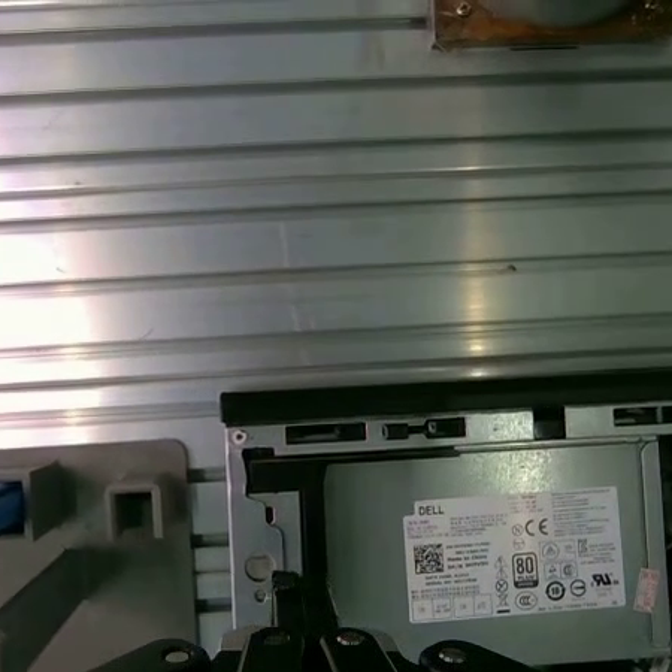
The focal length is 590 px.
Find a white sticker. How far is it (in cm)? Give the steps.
Position in the image: (526, 553)
Edge pixels: (407, 562), (620, 547)
Size in the image = √((620 - 407)² + (562 - 547)²) = 214 px
True size ≈ 7.6 cm
Depth = focal length × true size / size in the image = 590 × 7.6 / 214 = 21.0 cm
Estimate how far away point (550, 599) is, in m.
0.206
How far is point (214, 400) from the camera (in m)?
0.363
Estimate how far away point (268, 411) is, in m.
0.195
